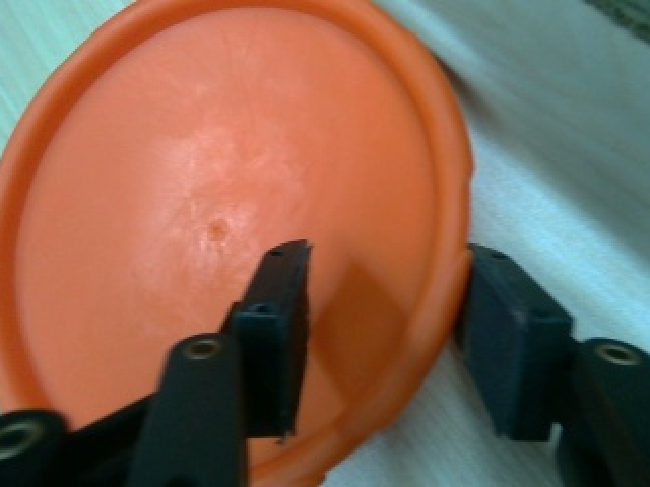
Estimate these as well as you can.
Query: Based on this photo, what's the distance between the point at (638, 352) and the point at (261, 203) in inches?
Result: approx. 3 in
Query: Based on this photo, what's the distance between the point at (179, 43) and the point at (579, 443) in inches?
Result: approx. 5 in
Query: Quick one: depth of the point at (409, 199) in inches?
Result: approx. 4 in
Query: Range to the point at (135, 352) in inches?
Result: approx. 4 in
Query: How far is the point at (70, 191) from the point at (135, 352) in inches?
Result: approx. 2 in
Query: In terms of distance to the camera, which is greater: the point at (579, 443) or the point at (261, 203)?
Result: the point at (261, 203)
